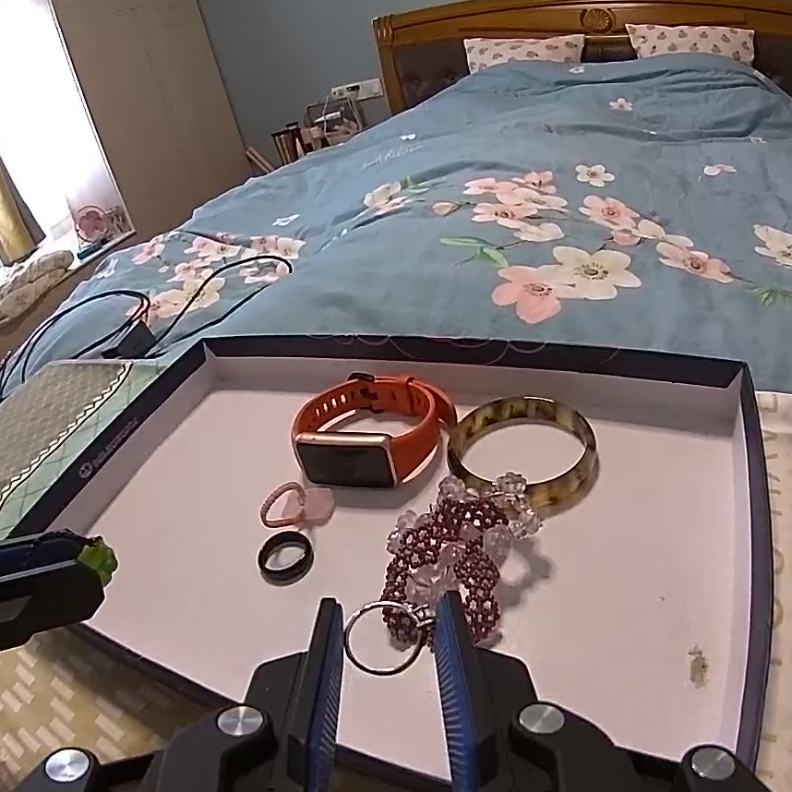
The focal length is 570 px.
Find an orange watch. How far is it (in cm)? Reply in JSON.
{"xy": [333, 459], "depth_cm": 23.5}
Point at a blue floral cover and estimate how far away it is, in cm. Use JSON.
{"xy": [666, 200], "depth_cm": 65.9}
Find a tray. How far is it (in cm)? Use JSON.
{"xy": [641, 596], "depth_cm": 17.4}
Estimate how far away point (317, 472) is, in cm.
24.2
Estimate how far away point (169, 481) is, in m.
0.281
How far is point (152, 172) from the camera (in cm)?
215.8
